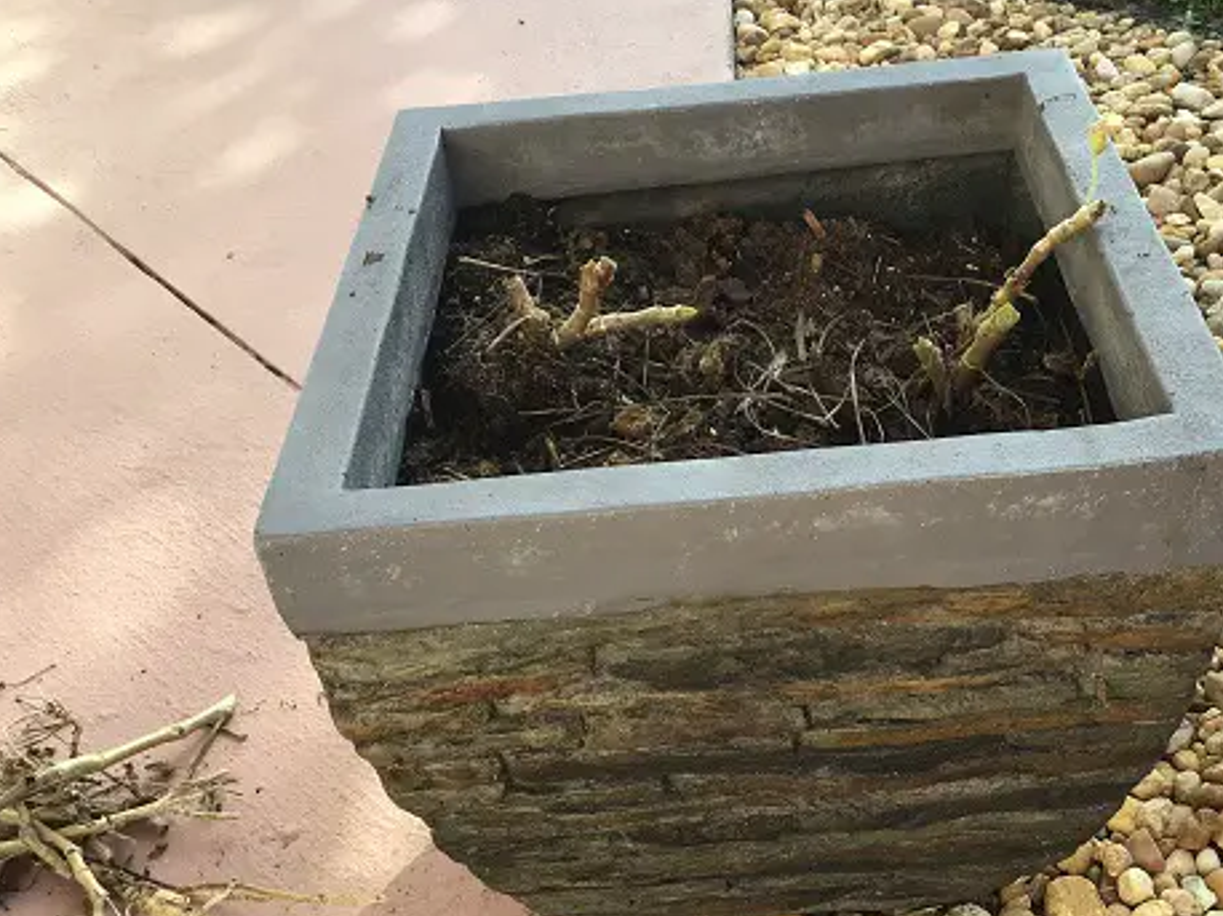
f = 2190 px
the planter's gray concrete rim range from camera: 84.1 cm.
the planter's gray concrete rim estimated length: 36.0 cm.
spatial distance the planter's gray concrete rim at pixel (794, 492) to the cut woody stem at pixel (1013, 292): 17.3 cm.
